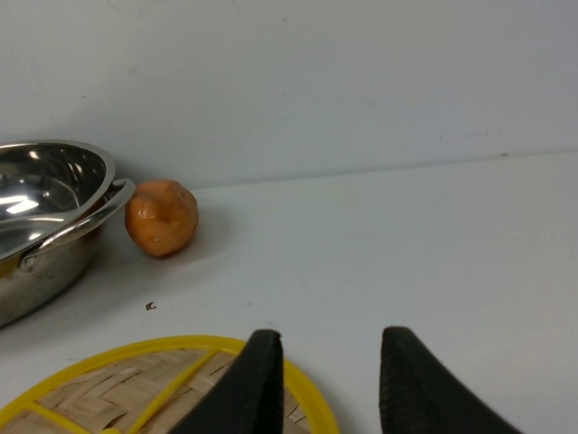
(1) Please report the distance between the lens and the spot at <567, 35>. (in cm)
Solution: 46.2cm
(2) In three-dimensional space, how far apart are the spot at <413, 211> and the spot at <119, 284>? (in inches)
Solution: 9.7in
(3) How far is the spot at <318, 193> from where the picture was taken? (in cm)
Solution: 51.2cm
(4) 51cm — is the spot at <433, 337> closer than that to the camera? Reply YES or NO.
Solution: YES
